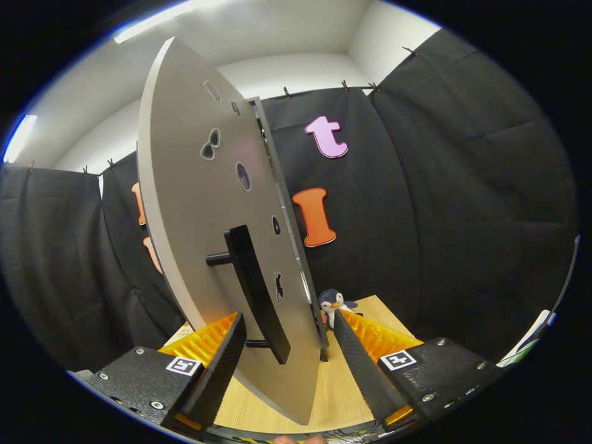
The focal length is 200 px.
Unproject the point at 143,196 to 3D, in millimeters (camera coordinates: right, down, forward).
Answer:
(-100, -21, 105)

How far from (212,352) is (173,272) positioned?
0.062m

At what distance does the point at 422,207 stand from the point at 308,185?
602 millimetres

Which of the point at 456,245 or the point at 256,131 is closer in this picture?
the point at 256,131

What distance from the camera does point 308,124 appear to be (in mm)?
913

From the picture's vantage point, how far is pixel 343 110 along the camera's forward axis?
92.0 cm

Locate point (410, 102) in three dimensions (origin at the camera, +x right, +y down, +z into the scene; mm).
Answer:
(587, -701, 717)

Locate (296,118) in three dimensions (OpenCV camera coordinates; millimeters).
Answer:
(12, -608, 912)

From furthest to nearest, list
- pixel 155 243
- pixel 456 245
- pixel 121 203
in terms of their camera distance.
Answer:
pixel 121 203, pixel 456 245, pixel 155 243

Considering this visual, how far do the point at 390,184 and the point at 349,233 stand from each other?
35.7 centimetres

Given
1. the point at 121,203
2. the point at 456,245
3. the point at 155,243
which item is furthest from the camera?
the point at 121,203

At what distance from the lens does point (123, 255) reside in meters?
0.897

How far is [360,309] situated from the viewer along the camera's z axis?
798mm

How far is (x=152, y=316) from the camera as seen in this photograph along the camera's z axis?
3.007ft

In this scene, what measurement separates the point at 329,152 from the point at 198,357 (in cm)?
99.3

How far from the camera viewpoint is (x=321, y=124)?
0.914 metres

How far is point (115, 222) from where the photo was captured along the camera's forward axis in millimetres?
896

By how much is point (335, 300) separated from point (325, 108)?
1.054 m

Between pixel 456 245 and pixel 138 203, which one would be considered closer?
pixel 456 245

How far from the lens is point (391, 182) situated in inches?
36.30

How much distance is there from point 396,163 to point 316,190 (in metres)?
0.466

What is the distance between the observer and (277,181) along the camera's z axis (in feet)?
1.459

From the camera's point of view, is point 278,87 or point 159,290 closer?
point 159,290
